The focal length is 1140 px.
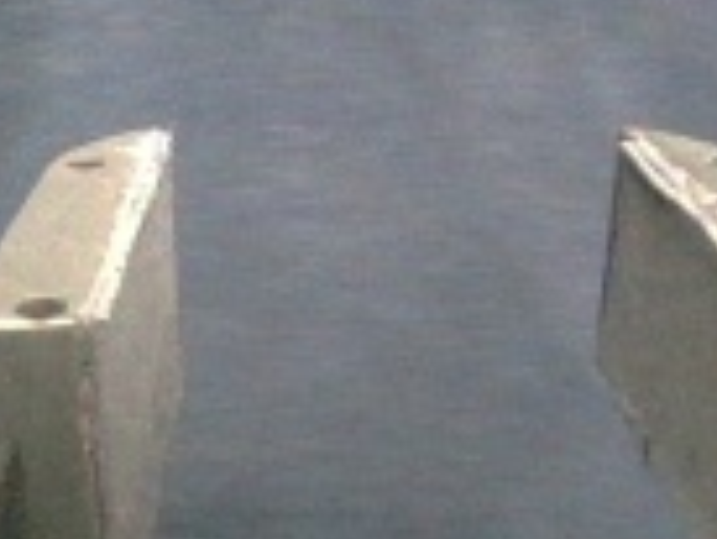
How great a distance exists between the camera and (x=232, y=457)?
0.475ft

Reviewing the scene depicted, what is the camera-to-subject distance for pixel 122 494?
0.265 feet

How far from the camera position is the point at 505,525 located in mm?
145

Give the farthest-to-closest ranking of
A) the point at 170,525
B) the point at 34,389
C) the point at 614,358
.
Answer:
the point at 170,525
the point at 614,358
the point at 34,389

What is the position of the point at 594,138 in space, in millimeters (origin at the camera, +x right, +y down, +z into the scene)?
(38, -21, 187)

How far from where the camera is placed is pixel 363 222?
0.170m

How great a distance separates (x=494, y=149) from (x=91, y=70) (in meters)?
0.065

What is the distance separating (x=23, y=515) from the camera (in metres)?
0.074

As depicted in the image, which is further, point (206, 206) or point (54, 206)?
point (206, 206)

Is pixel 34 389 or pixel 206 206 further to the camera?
pixel 206 206

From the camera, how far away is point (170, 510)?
139mm

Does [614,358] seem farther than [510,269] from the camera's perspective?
No

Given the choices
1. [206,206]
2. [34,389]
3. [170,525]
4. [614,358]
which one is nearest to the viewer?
[34,389]

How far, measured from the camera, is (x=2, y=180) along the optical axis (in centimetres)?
16.4

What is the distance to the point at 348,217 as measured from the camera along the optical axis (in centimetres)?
17.1

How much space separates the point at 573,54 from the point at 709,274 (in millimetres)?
115

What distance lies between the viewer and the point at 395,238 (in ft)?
0.556

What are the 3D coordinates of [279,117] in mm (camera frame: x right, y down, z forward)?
(-13, -24, 180)

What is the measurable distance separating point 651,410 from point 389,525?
5.2cm

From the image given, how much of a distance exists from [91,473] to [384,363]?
0.084m

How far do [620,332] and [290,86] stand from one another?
92 millimetres

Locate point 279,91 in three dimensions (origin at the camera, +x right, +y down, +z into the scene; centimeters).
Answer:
(-1.3, -2.9, 18.4)

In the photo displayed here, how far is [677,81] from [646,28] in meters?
0.014
